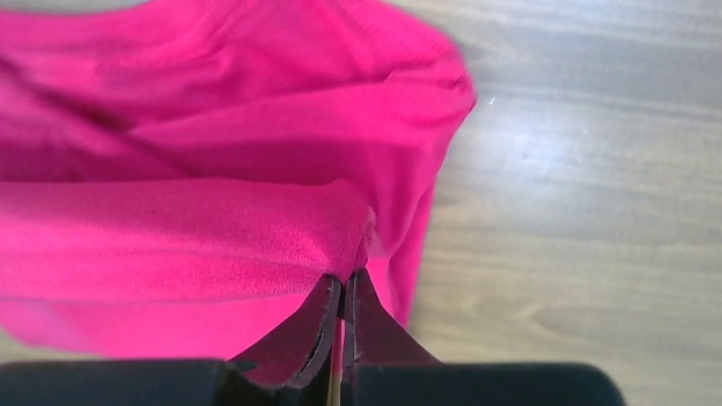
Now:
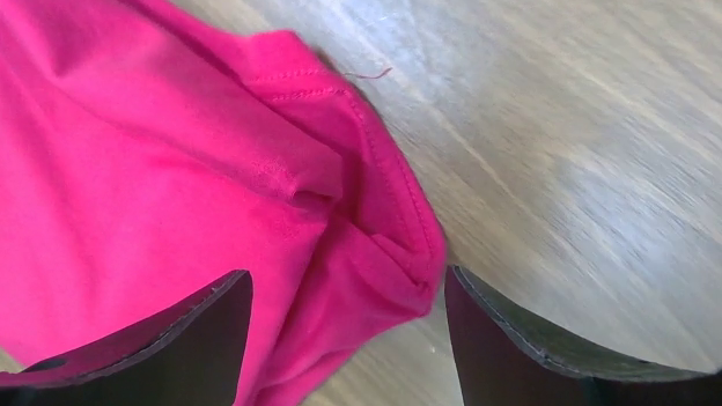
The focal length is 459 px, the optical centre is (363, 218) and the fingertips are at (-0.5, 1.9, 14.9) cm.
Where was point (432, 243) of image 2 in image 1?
[438, 45]
